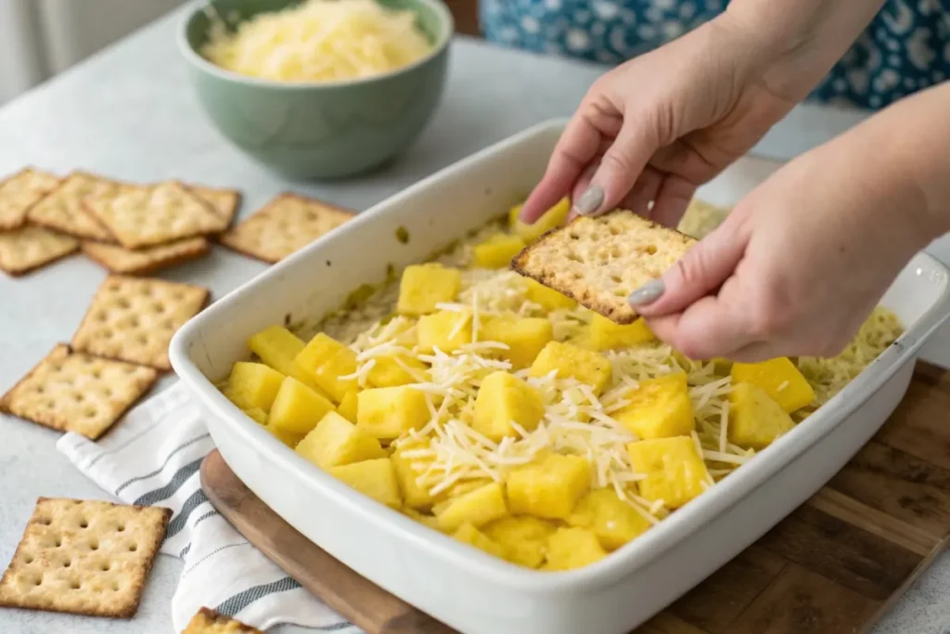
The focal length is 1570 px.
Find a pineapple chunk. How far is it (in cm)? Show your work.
Pixel: (339, 443)
Edge pixels: (301, 441), (382, 446)
Size in pixels = √((382 − 301)² + (446 − 441)²) = 81 px
Actual size ≈ 3.0 cm
Distance = focal length × actual size / size in pixels = 1570 × 3.0 / 81 = 58.1 cm
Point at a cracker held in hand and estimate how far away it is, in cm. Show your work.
Pixel: (604, 261)
Edge pixels: (517, 270), (687, 249)
Size in pixels = √((687 − 517)² + (270 − 249)²) = 171 px
Actual size ≈ 6.9 cm
Distance = focal length × actual size / size in pixels = 1570 × 6.9 / 171 = 63.4 cm
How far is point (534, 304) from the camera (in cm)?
66.7
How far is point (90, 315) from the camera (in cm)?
72.7
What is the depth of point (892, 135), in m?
0.516
